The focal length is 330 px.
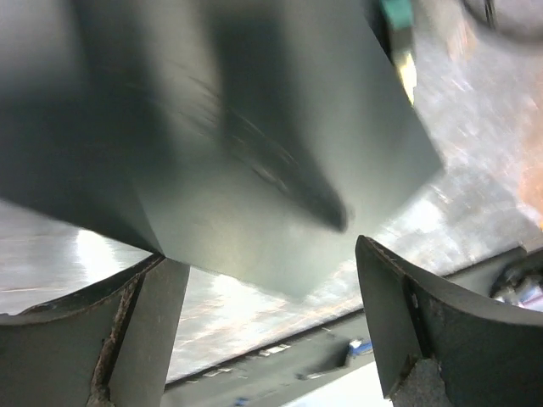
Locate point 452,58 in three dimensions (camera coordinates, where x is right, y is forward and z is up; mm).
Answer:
(81, 151, 67)

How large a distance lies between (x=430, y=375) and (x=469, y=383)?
1.4 centimetres

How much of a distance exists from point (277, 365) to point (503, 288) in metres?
0.28

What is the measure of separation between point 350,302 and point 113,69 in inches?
8.91

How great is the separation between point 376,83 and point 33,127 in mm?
124

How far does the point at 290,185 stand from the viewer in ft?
0.49

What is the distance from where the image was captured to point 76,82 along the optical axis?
0.09 m

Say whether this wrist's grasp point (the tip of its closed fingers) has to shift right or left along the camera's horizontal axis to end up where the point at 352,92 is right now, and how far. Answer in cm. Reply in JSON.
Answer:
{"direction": "right", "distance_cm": 3.3}

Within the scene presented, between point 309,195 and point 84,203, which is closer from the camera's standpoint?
point 84,203

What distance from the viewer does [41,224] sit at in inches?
4.58

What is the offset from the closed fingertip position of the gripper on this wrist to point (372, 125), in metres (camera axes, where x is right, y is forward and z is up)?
(0.045, 0.001, 0.054)

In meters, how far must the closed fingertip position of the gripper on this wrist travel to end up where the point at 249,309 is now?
0.07

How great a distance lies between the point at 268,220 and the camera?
15.4cm

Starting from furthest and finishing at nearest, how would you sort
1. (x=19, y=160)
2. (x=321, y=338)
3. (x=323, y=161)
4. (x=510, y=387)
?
(x=321, y=338) → (x=323, y=161) → (x=19, y=160) → (x=510, y=387)

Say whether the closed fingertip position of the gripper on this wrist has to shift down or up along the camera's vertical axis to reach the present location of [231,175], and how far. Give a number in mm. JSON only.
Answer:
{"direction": "up", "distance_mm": 30}

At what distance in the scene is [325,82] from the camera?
12.8cm

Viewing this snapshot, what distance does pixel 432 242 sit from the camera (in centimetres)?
25.7

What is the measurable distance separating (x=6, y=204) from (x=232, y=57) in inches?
3.48

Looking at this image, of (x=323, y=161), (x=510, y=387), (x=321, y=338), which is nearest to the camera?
(x=510, y=387)

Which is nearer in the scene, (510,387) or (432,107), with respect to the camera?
(510,387)

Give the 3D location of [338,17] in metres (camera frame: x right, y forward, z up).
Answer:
(0.022, 0.115, 0.066)

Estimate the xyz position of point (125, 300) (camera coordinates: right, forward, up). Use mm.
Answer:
(-40, 88, -25)

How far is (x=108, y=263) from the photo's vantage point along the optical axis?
139mm

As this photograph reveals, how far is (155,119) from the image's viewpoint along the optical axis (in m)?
0.11

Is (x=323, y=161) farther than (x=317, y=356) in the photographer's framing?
No

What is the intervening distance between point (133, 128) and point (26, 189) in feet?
0.13

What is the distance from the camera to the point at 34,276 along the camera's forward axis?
0.421 feet
